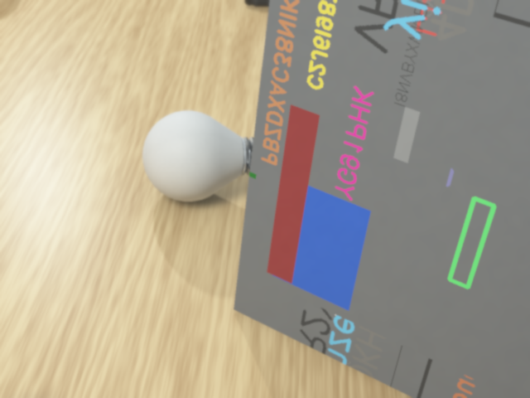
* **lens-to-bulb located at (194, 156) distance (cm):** 27
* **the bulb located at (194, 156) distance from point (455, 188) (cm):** 11
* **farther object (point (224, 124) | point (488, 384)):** point (224, 124)
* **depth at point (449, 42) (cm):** 17
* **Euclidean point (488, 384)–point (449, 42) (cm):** 9
